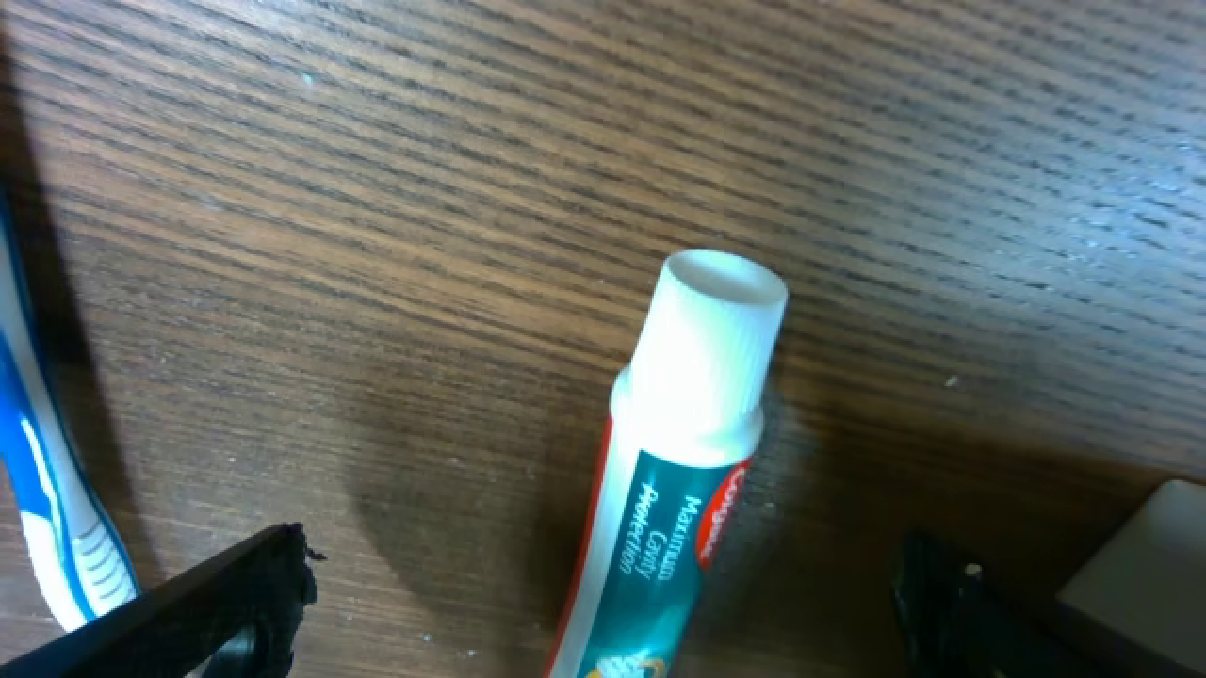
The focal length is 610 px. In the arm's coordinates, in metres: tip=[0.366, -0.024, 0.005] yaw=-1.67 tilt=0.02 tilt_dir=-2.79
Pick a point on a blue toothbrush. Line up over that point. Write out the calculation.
Blue toothbrush: at (78, 552)
Going straight down, the gripper lands at: (598, 557)
Offset right in the image ≈ -0.092 m
Offset up in the image ≈ -0.010 m
Image right, in the arm's axes = (cos(yaw), sin(yaw)) = (cos(-1.67), sin(-1.67)) = (-0.099, -0.995)
Image up, in the arm's axes = (-sin(yaw), cos(yaw)) = (0.995, -0.099)
Move = offset right · image right + offset up · image up = -0.092 · (-0.099, -0.995) + (-0.010) · (0.995, -0.099) = (-0.001, 0.093) m
Target = tip + move = (0.366, -0.024) + (-0.001, 0.093) = (0.365, 0.069) m
Distance to move = √((-0.001)² + 0.093²) = 0.093 m
Lined up already (within 0.02 m)? 0.093 ≥ 0.02, so no
